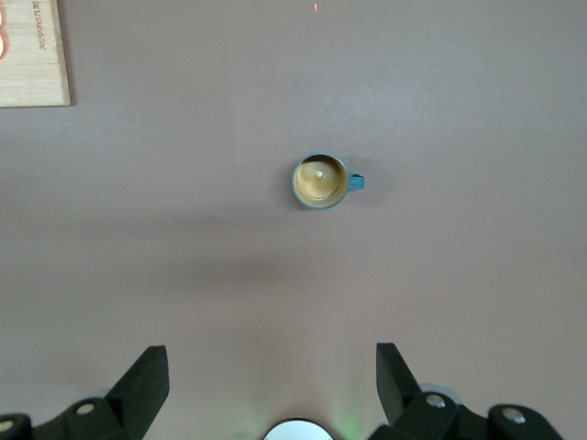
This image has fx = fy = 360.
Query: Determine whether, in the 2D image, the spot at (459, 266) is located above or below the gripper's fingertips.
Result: Above
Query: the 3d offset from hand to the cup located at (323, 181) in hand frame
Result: Right: 6.0 centimeters / up: 7.7 centimeters / forward: 43.8 centimeters
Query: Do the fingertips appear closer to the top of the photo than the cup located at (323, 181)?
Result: No
